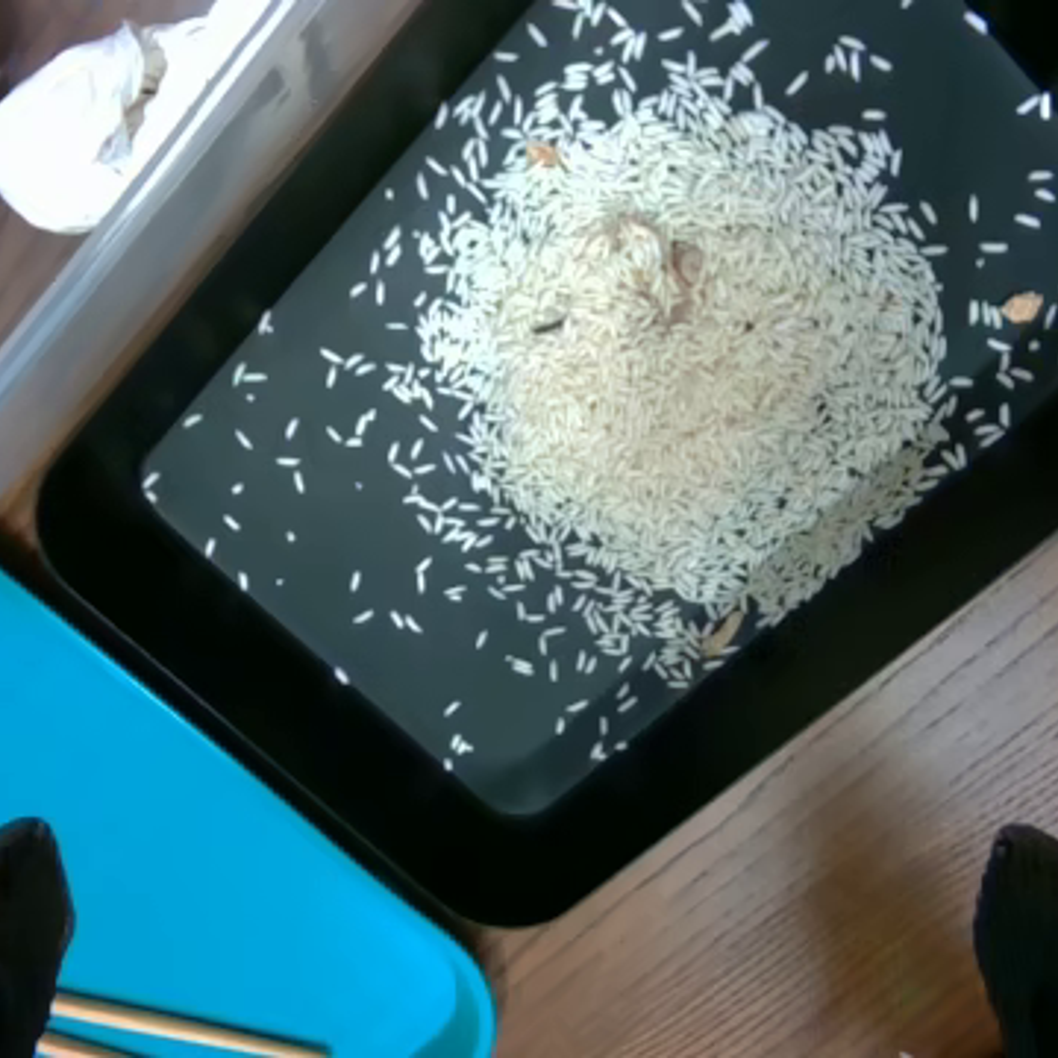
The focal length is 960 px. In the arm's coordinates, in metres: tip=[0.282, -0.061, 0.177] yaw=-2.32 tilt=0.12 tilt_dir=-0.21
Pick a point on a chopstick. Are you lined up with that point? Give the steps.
Chopstick: at (77, 1009)
Where the gripper would land: (561, 439)
Error right in the picture ≈ -0.175 m
Error up in the picture ≈ -0.217 m
Picture right, in the arm's axes = (cos(yaw), sin(yaw)) = (cos(-2.32), sin(-2.32)) = (-0.681, -0.732)
Picture up, in the arm's axes = (-sin(yaw), cos(yaw)) = (0.732, -0.681)
Move = error right × picture right + error up × picture up = -0.175 × (-0.681, -0.732) + (-0.217) × (0.732, -0.681) = (-0.040, 0.276) m
Goal = tip + move = (0.282, -0.061) + (-0.040, 0.276) = (0.242, 0.215) m
Distance to move = √((-0.040)² + 0.276²) = 0.279 m
Lined up (within 0.02 m)? 0.279 ≥ 0.02, so no
